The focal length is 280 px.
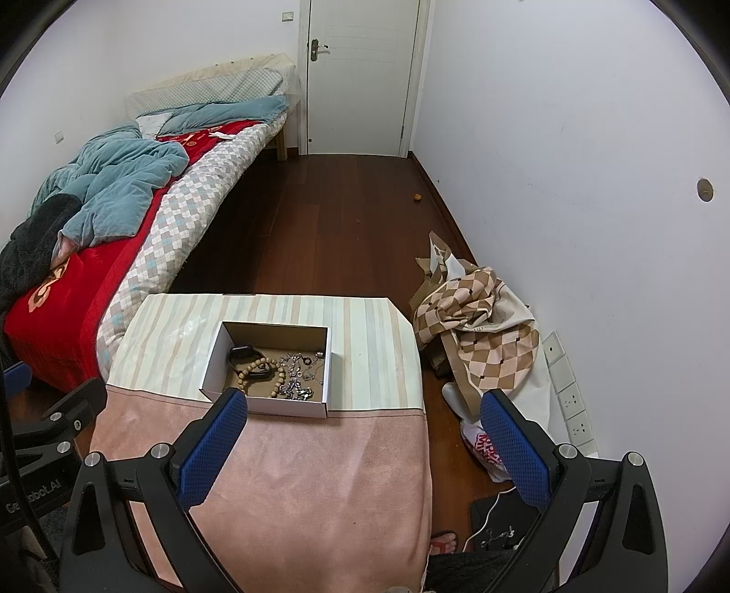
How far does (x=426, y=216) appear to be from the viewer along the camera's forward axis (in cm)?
158.0

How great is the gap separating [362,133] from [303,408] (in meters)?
2.286

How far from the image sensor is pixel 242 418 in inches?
3.99

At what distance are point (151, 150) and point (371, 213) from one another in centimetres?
120.3

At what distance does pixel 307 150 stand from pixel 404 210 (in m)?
1.153

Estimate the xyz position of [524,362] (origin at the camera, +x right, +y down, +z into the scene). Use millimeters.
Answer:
(452, 146, 683)

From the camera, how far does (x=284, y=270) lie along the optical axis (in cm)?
120.1

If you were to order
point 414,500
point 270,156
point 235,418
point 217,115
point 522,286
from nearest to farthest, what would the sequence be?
point 235,418 → point 414,500 → point 522,286 → point 217,115 → point 270,156

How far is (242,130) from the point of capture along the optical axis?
1.195 metres

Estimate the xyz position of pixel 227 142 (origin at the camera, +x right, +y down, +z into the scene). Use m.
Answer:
(-0.654, -0.812, 1.067)

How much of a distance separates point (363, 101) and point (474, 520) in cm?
254.5

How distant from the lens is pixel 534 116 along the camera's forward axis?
63.7 cm

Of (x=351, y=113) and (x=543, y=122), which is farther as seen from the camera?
(x=351, y=113)

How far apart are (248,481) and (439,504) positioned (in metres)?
0.607

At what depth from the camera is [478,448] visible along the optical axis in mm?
645

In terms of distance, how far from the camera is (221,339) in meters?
0.400

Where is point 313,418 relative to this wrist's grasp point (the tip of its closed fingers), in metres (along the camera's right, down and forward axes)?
(-0.074, 0.125, 0.261)

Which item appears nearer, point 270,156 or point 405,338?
point 405,338

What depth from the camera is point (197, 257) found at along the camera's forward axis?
1.214 metres

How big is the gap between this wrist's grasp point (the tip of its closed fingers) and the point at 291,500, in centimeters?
30.2

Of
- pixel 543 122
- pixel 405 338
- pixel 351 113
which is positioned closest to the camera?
pixel 405 338

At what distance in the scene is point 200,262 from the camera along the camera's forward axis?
1.196m

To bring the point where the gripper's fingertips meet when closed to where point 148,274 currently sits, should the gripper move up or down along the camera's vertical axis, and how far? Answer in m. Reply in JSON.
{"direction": "up", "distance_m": 0.122}

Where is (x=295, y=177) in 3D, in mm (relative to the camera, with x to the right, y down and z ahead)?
(-477, -937, 1797)

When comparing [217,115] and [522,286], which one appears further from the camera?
[217,115]

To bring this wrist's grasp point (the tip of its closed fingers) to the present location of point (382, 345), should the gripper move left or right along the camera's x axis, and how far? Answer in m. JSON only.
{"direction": "right", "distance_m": 0.033}

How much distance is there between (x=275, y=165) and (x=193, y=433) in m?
2.294
